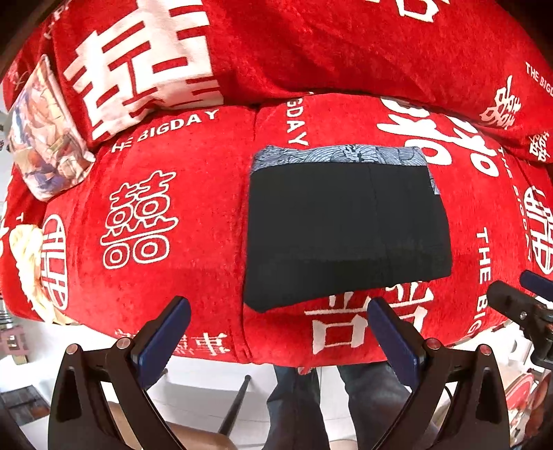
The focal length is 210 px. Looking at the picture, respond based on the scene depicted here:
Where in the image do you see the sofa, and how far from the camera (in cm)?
(193, 214), 33.5 cm

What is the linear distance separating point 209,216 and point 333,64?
359 millimetres

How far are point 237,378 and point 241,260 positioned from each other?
68.4 cm

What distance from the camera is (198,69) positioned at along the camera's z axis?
0.28 metres

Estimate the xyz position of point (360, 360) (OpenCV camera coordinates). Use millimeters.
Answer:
(140, 212, 297)

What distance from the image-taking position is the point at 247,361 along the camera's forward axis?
13.26 inches

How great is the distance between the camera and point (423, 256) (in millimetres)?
218

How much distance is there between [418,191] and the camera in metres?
0.24

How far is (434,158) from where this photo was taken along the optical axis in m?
0.32

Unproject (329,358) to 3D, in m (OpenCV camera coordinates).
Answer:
(0.083, 0.199, 0.295)

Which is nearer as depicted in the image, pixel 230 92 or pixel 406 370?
pixel 406 370

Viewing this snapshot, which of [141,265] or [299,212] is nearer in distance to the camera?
[299,212]

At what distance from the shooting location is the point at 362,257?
0.736ft

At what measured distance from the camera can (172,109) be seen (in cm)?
38.9

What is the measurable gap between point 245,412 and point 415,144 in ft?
3.60

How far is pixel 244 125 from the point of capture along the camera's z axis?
0.39 m

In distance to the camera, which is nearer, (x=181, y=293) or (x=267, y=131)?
(x=181, y=293)

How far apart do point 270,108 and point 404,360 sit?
0.47 meters

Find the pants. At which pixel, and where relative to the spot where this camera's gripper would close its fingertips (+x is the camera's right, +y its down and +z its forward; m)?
(346, 228), offset (0.078, -0.042, 0.103)
